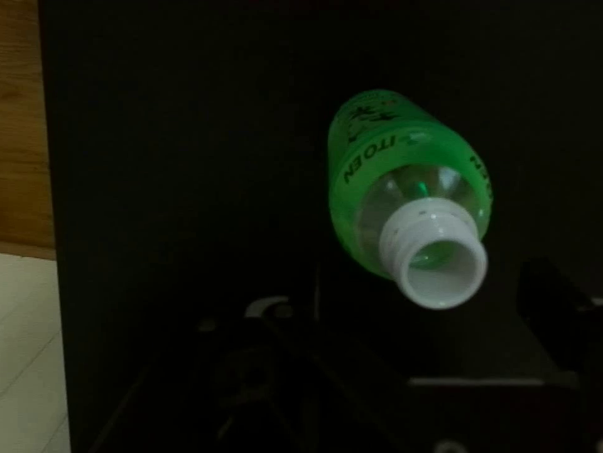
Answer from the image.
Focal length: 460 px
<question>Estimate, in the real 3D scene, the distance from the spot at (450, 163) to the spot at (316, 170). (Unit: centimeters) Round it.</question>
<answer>Around 18 cm.</answer>
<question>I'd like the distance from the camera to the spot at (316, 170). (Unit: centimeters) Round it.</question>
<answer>Depth: 34 cm.</answer>
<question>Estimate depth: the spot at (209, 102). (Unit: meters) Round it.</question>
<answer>It's 0.32 m away.</answer>
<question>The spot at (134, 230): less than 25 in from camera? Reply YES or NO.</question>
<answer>YES</answer>
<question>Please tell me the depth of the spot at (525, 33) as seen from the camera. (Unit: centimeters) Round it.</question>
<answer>29 cm.</answer>
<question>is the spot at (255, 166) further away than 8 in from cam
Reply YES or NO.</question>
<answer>YES</answer>
